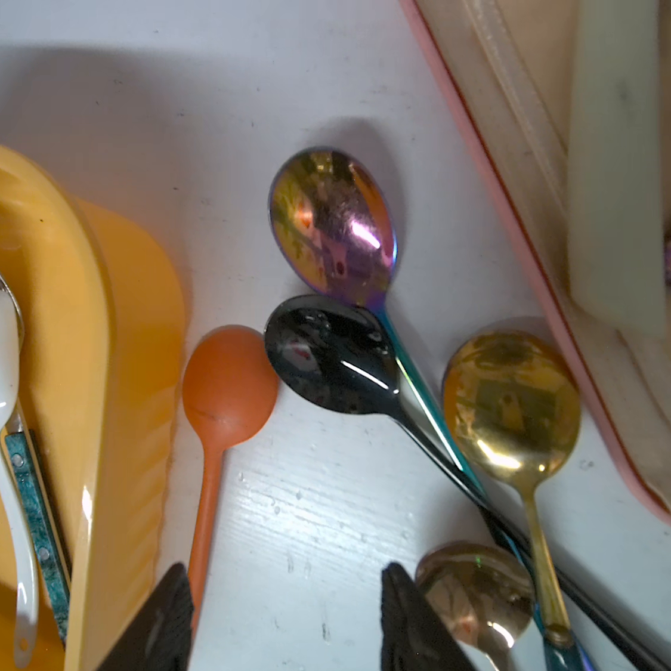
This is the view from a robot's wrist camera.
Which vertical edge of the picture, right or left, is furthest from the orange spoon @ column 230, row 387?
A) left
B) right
B
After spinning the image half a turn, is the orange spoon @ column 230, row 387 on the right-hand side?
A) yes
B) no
A
